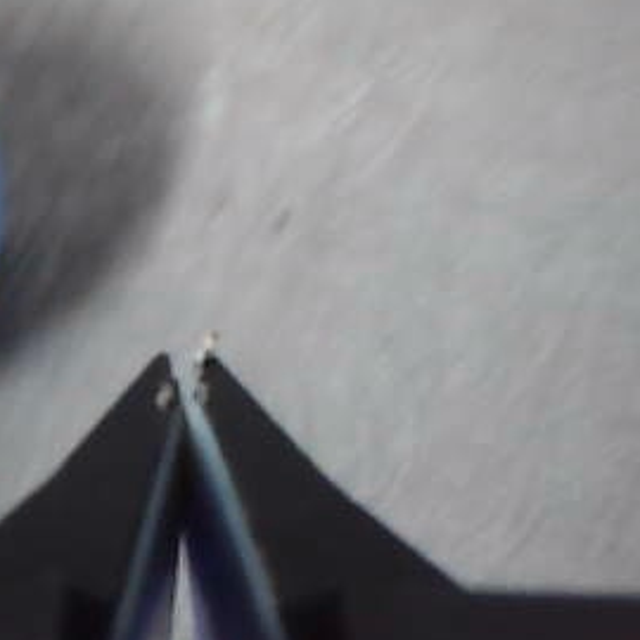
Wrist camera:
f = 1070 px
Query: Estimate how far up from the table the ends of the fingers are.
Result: About 200 mm
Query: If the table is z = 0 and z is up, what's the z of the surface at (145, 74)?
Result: About 0 mm
